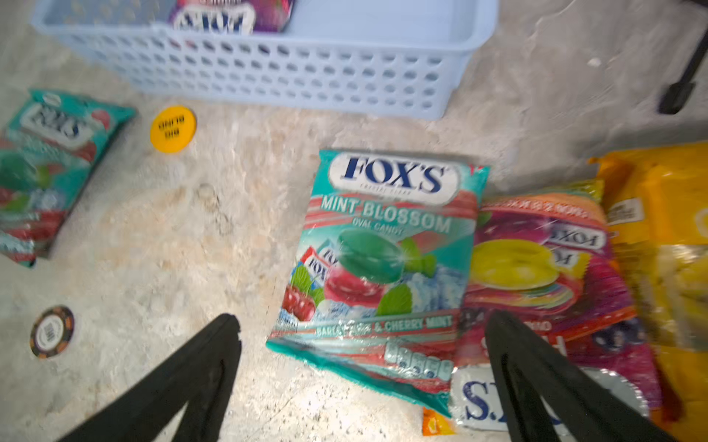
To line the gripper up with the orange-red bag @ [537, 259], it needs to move 5 inches right.
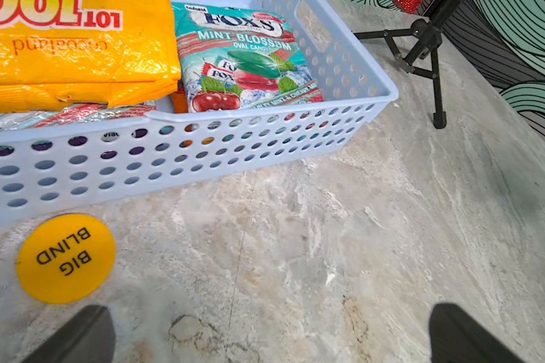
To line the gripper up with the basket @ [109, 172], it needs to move 4 inches left.
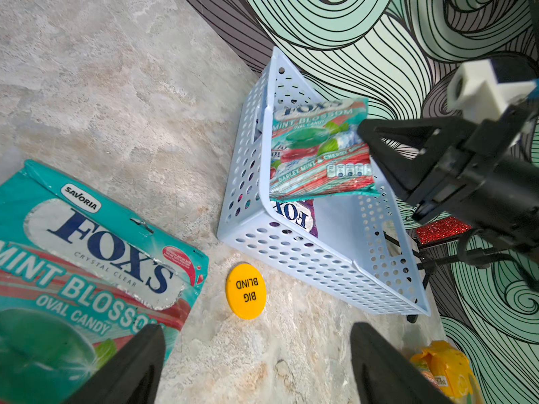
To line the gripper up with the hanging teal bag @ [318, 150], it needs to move 3 inches right.
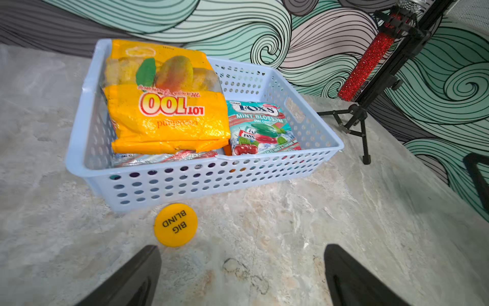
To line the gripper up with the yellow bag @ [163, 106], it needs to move 3 inches left.
